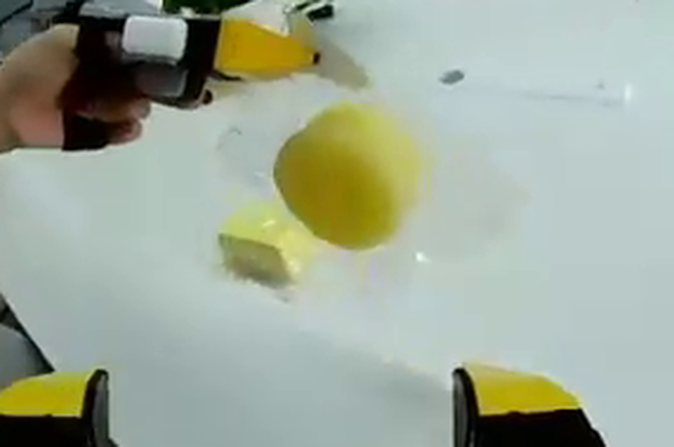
Query: Estimate the round yellow block's real width, not how big it looks in the image. Give it in centimetres.
Result: 7.2 centimetres
Query: What depth does the camera see the round yellow block at (centimetres)?
Result: 23.9 centimetres
